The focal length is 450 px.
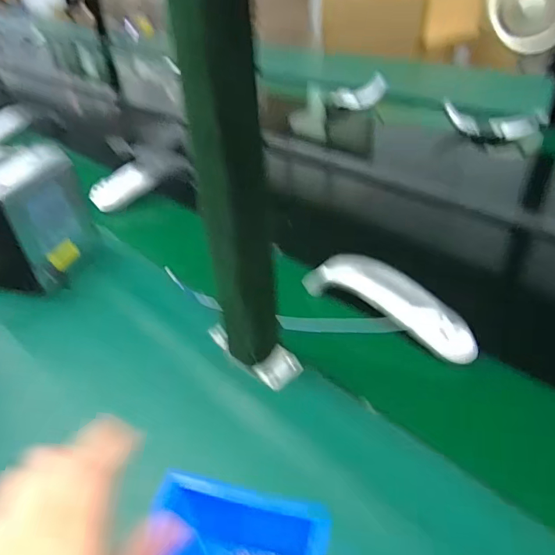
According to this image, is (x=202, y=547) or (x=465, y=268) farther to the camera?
(x=465, y=268)

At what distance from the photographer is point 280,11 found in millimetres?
2432

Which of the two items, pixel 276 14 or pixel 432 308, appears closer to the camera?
pixel 432 308

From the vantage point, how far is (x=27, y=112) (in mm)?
1129

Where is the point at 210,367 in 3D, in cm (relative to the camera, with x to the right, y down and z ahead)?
(-7.1, 9.5, 47.7)

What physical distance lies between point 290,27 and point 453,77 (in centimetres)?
178.7

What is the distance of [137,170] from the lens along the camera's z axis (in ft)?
2.582

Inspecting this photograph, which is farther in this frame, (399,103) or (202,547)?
(399,103)

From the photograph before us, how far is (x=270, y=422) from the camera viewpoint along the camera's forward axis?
1.388 ft

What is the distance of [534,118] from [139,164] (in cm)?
77.4

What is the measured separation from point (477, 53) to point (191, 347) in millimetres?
1503

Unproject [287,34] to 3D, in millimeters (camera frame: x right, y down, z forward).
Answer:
(57, -1355, 2511)

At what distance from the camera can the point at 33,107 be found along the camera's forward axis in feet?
3.759

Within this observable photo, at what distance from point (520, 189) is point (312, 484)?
2.925 ft

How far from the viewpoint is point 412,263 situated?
4.022ft

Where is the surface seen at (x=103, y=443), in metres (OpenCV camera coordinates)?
(-0.083, 0.079, 0.214)

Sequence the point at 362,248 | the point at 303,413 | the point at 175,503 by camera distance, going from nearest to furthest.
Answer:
the point at 175,503, the point at 303,413, the point at 362,248

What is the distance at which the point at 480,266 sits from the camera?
44.87 inches

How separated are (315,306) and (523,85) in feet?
2.312

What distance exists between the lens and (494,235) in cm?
108.6

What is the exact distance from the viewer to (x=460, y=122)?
2.976 feet

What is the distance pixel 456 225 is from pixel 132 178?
0.788 metres

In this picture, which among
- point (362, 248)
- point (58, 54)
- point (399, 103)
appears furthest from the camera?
point (58, 54)
